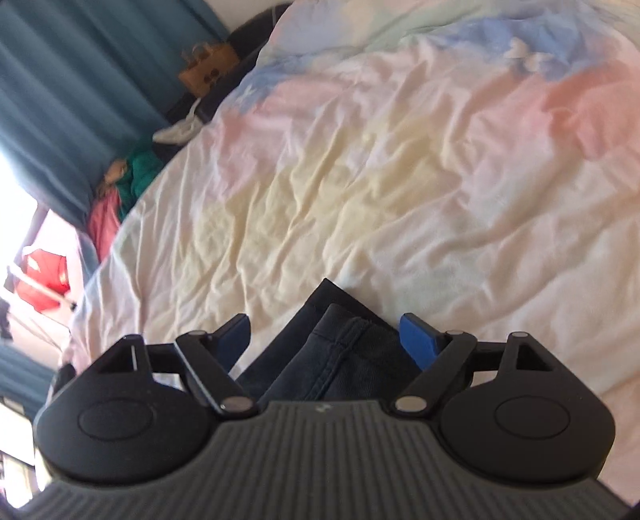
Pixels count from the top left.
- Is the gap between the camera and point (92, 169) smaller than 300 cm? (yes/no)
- Yes
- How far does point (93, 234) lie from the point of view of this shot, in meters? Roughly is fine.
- About 1.03 m
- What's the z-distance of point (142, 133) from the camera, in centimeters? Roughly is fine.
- About 125 cm
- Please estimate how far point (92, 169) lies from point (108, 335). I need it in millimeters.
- About 1213 mm
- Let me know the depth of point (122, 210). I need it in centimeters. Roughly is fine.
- About 101 cm
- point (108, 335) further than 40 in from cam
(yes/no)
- No
